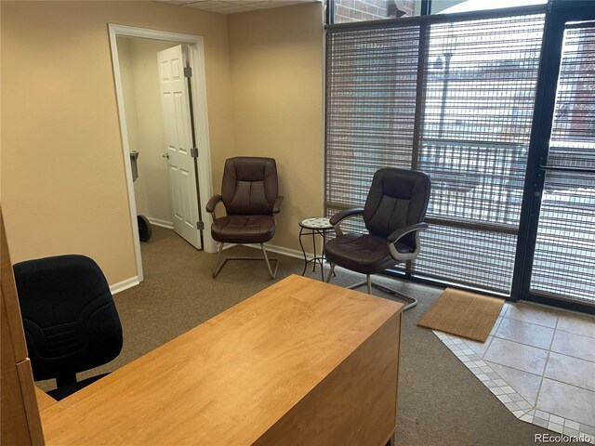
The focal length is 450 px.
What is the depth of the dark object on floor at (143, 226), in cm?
516.4
